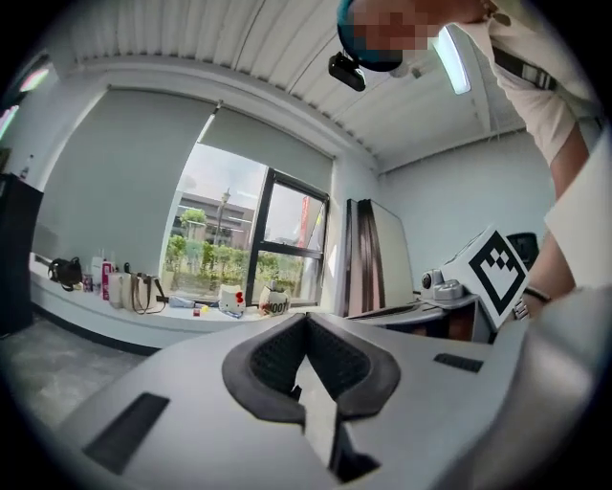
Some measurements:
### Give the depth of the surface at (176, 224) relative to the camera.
1.15 m

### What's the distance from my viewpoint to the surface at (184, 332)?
0.88 m

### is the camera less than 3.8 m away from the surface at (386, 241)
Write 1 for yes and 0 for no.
1

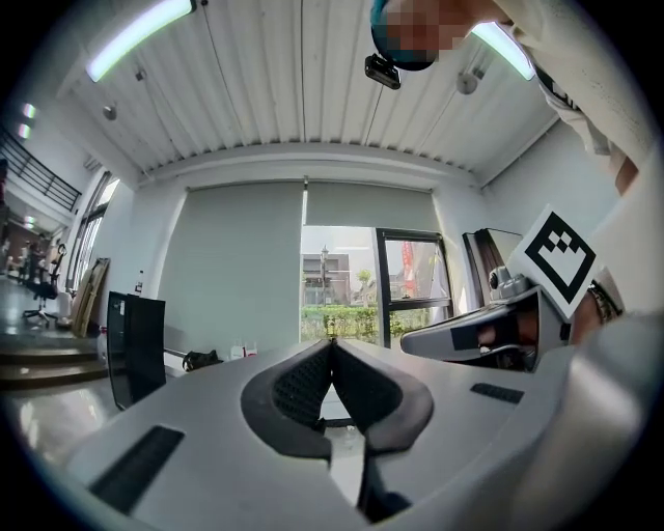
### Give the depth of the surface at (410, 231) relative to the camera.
1.93 m

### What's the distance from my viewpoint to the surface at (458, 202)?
1.84 m

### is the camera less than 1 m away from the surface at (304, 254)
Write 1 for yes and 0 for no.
0

